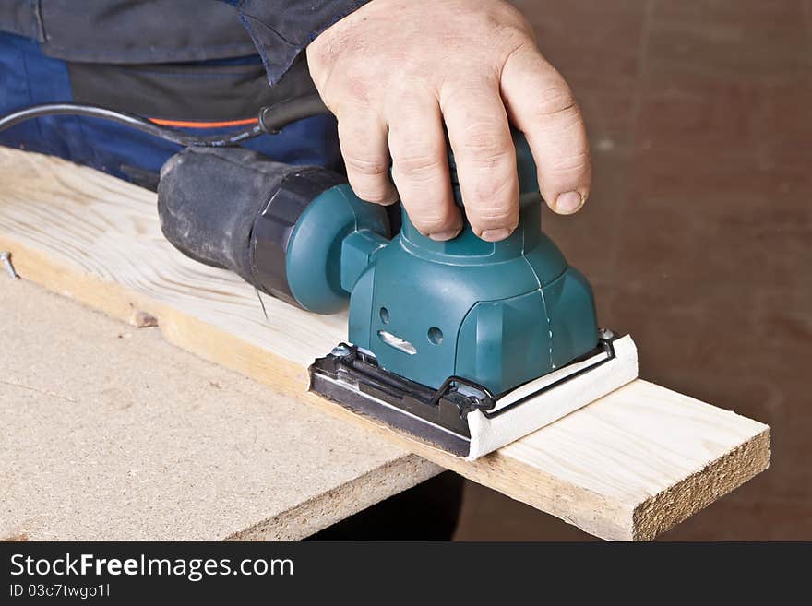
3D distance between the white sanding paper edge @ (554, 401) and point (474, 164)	5 inches.
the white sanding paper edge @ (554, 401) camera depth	32 inches.
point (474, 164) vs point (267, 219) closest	Point (474, 164).
